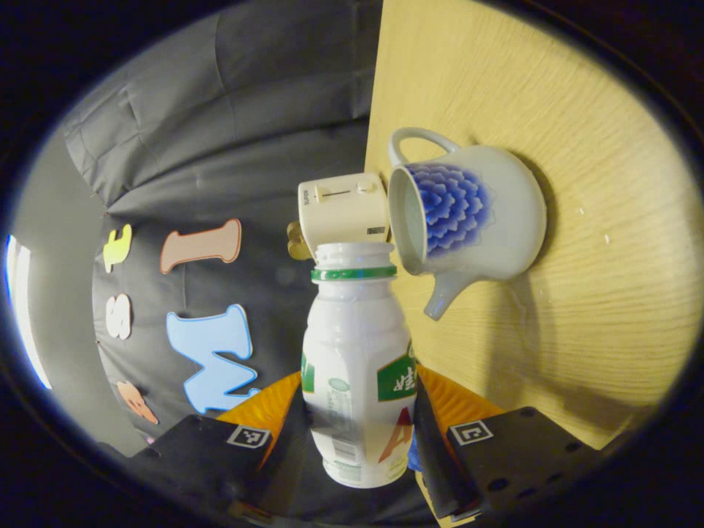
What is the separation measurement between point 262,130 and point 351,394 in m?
0.828

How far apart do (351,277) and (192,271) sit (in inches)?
27.54

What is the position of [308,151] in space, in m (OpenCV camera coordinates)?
(-0.151, -0.433, 0.714)

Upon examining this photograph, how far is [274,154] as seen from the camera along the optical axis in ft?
2.309

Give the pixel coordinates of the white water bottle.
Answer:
(358, 352)

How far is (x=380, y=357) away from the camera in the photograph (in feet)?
0.295

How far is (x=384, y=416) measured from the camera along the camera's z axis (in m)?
0.086

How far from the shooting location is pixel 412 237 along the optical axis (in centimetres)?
13.0

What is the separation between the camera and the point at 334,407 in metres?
0.088

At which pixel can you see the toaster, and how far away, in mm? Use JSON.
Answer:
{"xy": [344, 209], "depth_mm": 401}

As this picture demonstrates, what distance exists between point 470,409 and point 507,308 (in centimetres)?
9.7

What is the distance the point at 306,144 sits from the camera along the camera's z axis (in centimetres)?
69.6

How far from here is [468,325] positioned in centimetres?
20.7

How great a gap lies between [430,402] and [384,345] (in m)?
0.042

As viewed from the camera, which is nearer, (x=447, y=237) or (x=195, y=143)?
(x=447, y=237)

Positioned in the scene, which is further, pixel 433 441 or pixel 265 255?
pixel 265 255

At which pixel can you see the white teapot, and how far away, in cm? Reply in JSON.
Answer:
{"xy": [472, 213], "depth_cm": 8.7}

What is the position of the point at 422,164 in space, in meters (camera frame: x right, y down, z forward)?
(0.032, -0.053, 0.099)

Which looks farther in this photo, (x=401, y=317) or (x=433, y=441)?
(x=401, y=317)

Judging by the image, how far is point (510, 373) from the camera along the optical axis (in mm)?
131
